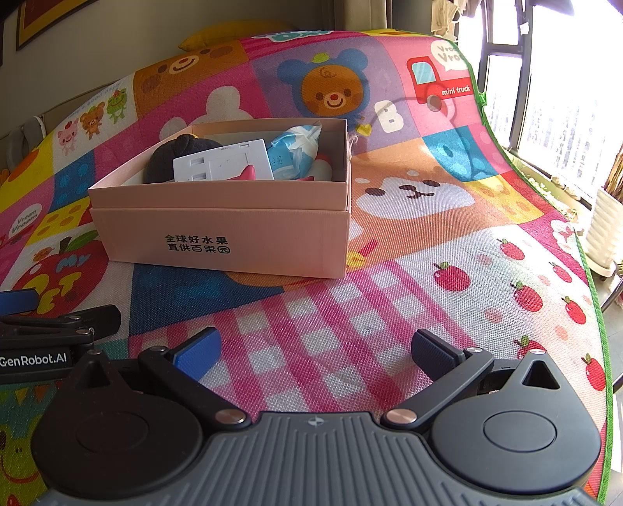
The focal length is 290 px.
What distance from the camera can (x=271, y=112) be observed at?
0.354 m

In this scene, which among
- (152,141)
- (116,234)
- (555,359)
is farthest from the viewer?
(152,141)

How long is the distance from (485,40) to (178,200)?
3.247 meters

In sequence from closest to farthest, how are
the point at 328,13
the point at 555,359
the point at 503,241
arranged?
the point at 555,359, the point at 503,241, the point at 328,13

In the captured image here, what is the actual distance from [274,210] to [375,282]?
0.082m

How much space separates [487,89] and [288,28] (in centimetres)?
252.6

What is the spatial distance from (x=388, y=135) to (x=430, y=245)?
224mm

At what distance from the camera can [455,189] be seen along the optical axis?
32.5cm

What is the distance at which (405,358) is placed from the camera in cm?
14.4

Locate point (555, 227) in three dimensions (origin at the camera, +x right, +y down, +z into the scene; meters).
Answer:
(0.321, -0.047, 0.290)

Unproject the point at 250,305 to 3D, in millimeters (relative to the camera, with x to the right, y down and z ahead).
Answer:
(-41, 26, 176)

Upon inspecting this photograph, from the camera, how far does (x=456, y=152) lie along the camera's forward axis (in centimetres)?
38.5

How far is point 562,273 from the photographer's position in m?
0.210

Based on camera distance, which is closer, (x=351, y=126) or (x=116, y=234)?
(x=116, y=234)

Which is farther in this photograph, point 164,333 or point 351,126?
point 351,126

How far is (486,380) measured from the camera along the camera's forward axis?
72 mm

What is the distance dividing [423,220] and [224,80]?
0.329 m

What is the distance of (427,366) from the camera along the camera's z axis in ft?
0.364

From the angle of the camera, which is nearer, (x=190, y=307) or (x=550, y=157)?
(x=190, y=307)

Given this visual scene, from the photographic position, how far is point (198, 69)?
34.2cm

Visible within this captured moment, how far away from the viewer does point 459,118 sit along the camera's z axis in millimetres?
385

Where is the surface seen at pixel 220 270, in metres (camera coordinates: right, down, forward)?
(-0.068, 0.006, 0.201)
